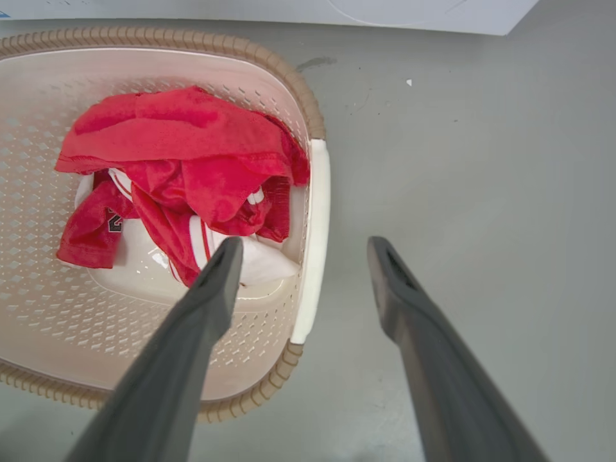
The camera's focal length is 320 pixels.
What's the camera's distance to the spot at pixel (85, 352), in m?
0.29 m

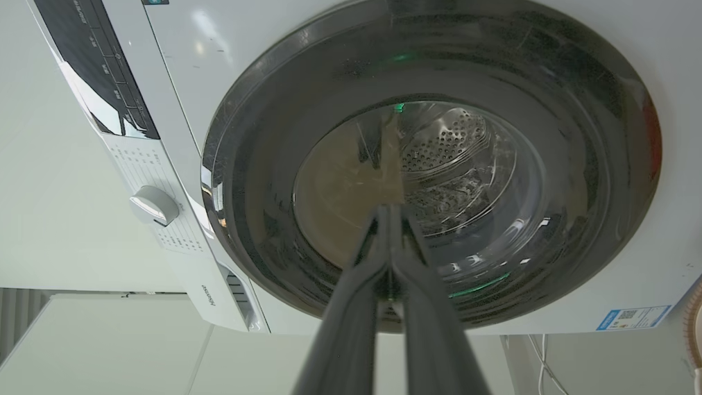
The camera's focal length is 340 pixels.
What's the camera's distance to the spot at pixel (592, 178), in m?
0.35 m

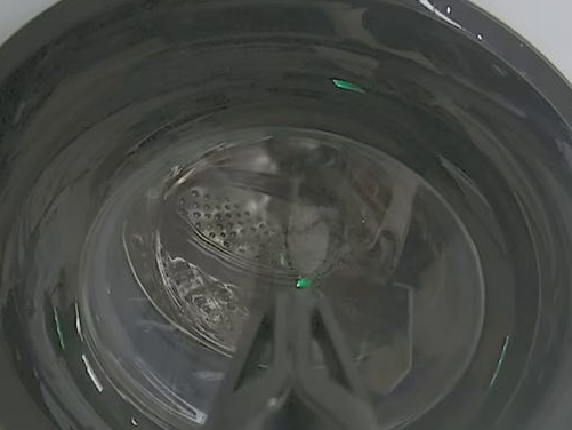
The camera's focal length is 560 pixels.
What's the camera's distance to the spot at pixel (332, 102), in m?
0.35 m

